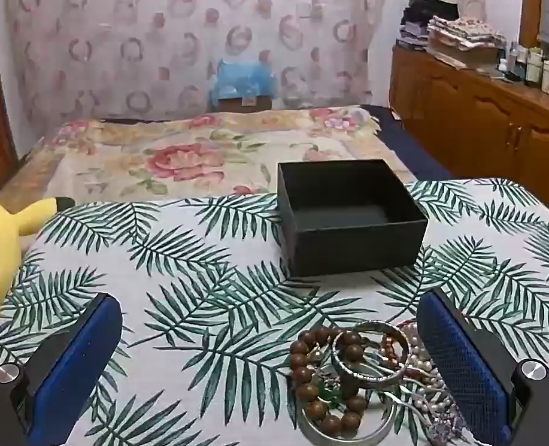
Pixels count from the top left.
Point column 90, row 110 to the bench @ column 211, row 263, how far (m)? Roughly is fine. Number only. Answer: 2.1
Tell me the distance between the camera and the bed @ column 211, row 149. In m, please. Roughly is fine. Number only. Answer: 1.3
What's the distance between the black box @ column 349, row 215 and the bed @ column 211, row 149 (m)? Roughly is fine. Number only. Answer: 0.9
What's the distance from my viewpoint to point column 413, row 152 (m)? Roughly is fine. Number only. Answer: 1.3
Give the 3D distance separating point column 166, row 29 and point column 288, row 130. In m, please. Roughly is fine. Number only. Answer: 1.1
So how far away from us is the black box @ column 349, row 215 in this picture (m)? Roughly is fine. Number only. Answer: 0.4
